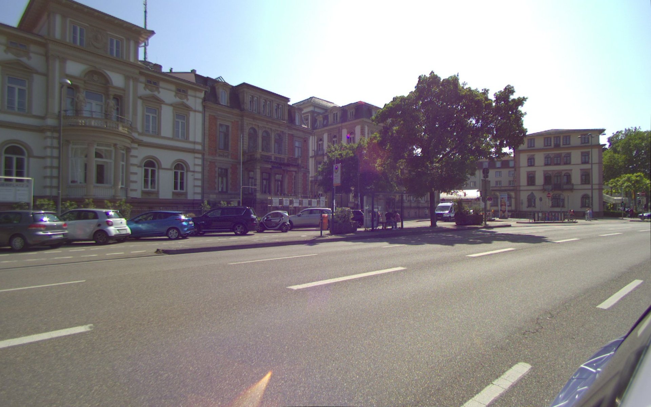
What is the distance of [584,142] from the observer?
6361 centimetres

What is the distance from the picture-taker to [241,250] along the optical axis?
11754mm

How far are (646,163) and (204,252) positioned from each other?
94.6 meters

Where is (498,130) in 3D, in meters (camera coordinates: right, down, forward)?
(10.90, -4.07, 20.71)

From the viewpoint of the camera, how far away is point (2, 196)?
1689 centimetres

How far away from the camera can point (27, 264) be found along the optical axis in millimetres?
8888

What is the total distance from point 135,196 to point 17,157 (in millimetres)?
7263

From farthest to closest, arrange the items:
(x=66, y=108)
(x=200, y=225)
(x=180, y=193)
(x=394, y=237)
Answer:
(x=180, y=193) → (x=66, y=108) → (x=200, y=225) → (x=394, y=237)

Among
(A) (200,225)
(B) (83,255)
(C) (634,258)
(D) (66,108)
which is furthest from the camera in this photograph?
(D) (66,108)

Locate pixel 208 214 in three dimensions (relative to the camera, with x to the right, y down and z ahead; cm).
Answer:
(-709, 91, 2123)

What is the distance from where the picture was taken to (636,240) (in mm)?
14287

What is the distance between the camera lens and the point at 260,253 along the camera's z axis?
35.7 feet

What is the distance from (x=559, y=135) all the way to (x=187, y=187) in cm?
6939

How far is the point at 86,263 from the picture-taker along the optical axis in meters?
9.22

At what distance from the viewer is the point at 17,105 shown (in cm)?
2152

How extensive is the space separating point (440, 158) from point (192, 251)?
19.1 metres

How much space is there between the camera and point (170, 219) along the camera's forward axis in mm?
16900

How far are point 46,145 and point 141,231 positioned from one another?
1146 centimetres

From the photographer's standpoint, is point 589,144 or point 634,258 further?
point 589,144

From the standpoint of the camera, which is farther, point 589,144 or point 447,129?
point 589,144

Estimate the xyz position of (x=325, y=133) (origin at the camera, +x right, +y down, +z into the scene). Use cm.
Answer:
(74, -1146, 6050)

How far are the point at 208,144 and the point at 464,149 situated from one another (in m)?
22.1
